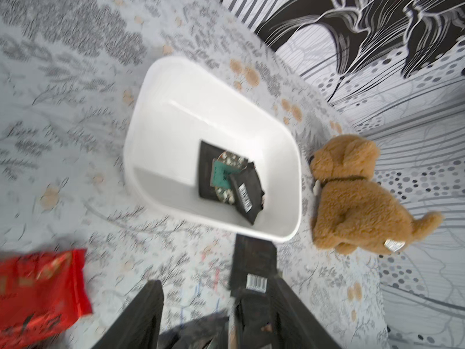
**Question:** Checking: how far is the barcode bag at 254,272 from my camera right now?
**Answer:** 28.1 centimeters

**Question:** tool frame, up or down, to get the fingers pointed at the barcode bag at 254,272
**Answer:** Down

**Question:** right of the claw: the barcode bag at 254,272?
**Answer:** Yes

